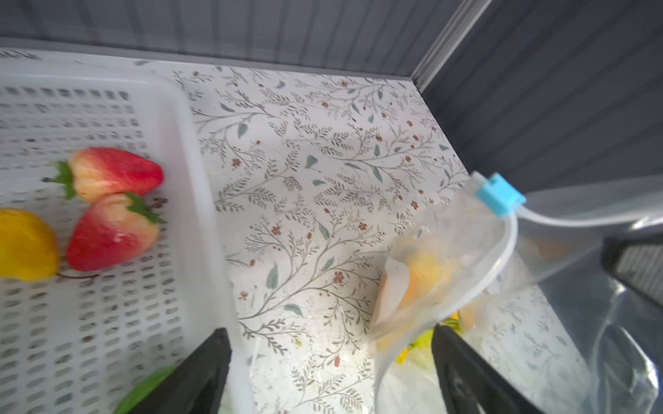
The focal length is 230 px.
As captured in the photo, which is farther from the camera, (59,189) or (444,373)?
(59,189)

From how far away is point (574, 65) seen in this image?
0.42m

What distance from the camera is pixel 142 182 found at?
0.25 m

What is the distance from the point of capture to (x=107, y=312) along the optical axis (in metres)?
0.23

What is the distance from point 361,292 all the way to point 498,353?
251 millimetres

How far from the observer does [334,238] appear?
1.146 feet

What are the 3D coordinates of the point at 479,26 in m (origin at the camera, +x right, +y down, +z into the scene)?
(0.344, -0.395, 0.541)

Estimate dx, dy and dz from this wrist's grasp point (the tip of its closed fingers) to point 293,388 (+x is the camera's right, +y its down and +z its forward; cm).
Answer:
(-4.1, 13.5, 16.0)

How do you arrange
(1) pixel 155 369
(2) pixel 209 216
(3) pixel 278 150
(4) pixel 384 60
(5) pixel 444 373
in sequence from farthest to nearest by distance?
(4) pixel 384 60, (3) pixel 278 150, (1) pixel 155 369, (2) pixel 209 216, (5) pixel 444 373

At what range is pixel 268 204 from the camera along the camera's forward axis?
334 mm

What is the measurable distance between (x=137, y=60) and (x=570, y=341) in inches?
34.41

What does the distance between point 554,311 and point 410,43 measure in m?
0.66

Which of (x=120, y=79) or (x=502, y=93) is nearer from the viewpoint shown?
(x=120, y=79)

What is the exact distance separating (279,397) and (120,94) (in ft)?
1.08

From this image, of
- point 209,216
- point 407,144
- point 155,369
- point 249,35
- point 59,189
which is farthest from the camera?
point 407,144

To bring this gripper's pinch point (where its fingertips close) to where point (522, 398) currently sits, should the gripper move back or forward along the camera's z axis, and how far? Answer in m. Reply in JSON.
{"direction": "back", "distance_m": 0.034}

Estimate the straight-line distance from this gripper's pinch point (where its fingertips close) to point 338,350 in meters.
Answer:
0.22

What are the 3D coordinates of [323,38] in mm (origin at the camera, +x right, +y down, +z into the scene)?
(-18, -331, 488)

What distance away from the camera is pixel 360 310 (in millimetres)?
317

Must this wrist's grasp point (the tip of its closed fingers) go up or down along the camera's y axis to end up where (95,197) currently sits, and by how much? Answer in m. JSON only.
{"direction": "up", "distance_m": 0.060}

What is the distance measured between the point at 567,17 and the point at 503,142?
0.22 meters

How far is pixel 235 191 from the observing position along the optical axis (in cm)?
32.4

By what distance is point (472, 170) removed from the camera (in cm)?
60.8

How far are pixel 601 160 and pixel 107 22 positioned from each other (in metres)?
0.83

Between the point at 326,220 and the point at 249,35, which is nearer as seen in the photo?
the point at 326,220

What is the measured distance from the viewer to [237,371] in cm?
16.0

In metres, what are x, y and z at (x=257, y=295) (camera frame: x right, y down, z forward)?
(-0.089, 0.099, 0.280)
